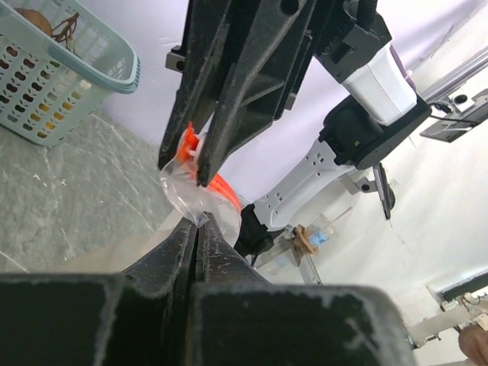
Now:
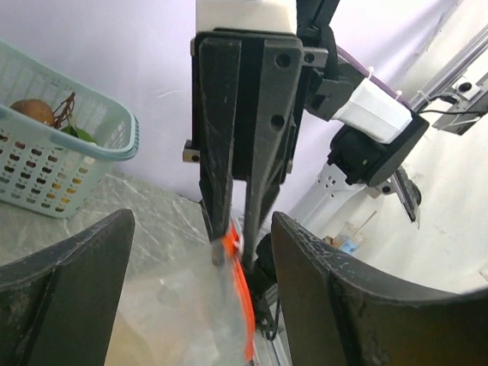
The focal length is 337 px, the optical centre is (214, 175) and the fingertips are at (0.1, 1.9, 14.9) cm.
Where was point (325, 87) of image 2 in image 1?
[354, 36]
